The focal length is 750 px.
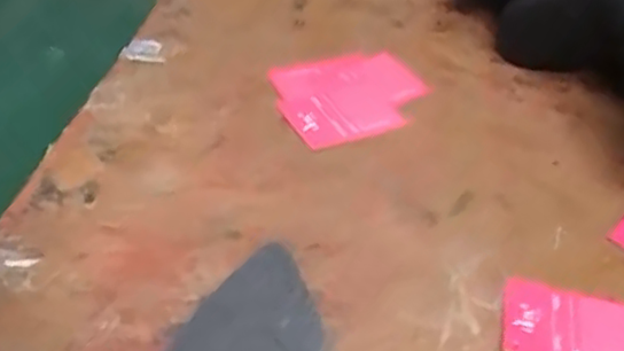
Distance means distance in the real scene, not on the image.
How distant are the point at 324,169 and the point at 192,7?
0.681ft

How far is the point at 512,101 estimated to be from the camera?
0.553 metres

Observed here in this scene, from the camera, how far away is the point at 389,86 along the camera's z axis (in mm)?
550

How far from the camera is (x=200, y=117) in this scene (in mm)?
496

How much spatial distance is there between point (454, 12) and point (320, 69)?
0.165 metres

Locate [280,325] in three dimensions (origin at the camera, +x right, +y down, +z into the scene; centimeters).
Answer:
(-1.5, 7.2, 36.4)

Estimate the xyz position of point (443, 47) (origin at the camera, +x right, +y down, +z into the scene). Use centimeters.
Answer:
(10.4, -10.1, 59.9)

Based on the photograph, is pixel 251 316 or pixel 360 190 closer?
pixel 251 316

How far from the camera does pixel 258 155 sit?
476mm

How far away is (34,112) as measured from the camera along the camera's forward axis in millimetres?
2231

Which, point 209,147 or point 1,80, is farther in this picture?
point 1,80

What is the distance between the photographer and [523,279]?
41.3 centimetres

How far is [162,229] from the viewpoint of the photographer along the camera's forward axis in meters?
0.422

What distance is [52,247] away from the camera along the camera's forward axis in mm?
404

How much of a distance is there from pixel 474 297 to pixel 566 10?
0.778 ft

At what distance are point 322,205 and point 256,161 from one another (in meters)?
0.056

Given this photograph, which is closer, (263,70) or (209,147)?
(209,147)

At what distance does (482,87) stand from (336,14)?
0.453ft

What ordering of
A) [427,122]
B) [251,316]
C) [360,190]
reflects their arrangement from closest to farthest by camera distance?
[251,316], [360,190], [427,122]

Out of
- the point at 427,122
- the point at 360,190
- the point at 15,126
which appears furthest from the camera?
the point at 15,126

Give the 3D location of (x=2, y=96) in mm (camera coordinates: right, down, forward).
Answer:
(-916, -233, 2235)

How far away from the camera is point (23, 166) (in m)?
2.203

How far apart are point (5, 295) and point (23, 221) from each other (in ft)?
0.165
